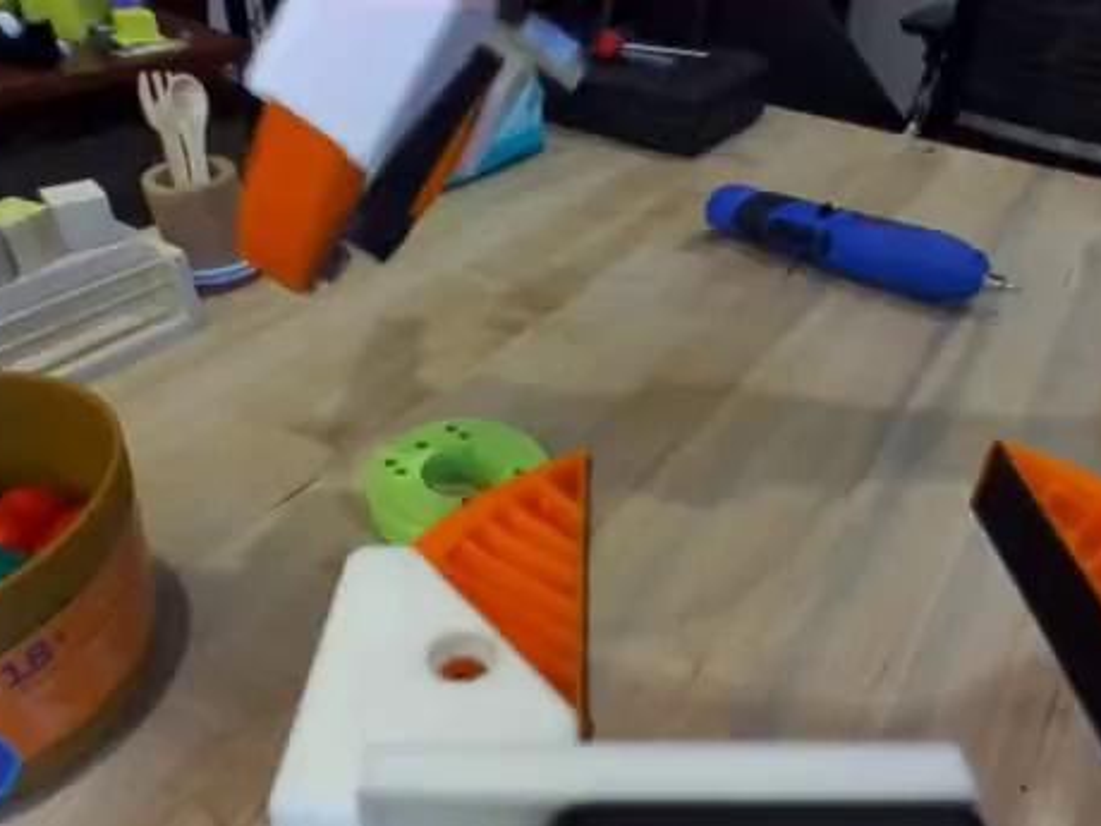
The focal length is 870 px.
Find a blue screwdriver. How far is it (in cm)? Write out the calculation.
Location: (843, 245)
Opposite edges: (707, 197), (988, 284)
Span in the image = √((988 − 707)² + (284 − 197)²) = 294 px
Actual span ≈ 20.9 cm
Depth = focal length × actual span / span in the image = 870 × 20.9 / 294 = 61.8 cm
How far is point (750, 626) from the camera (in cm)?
37.1
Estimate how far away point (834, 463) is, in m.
0.460
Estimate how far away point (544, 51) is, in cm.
24.9
